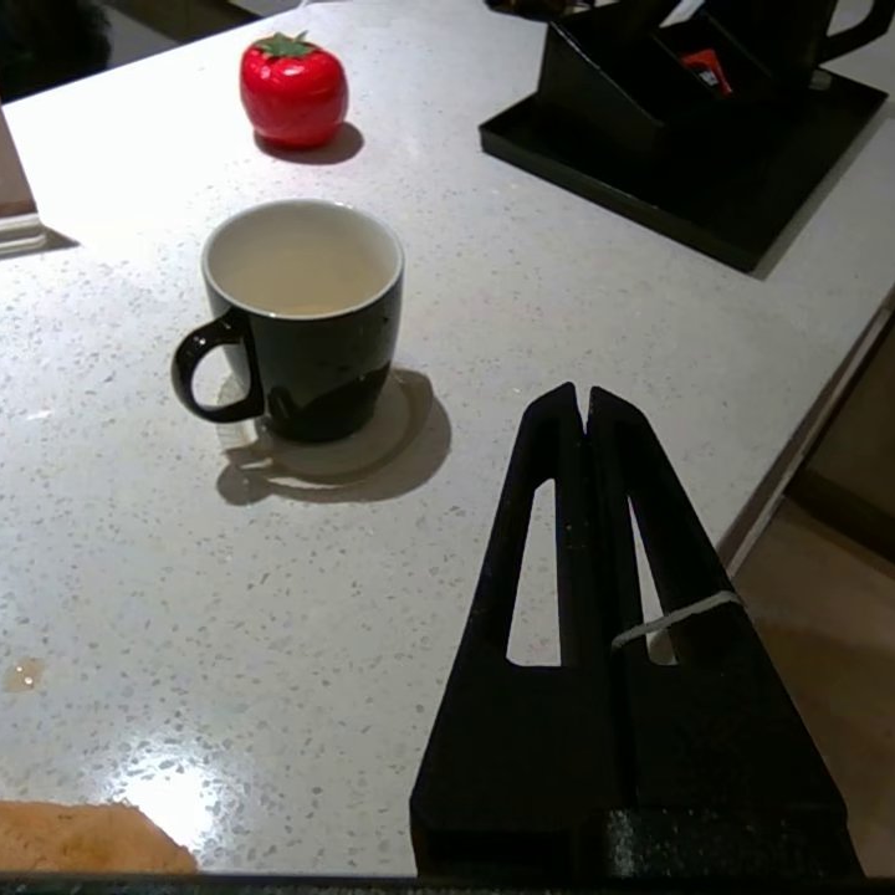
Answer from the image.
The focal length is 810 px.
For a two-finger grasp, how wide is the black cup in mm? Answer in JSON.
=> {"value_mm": 85}
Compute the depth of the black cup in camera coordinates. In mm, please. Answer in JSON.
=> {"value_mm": 348}
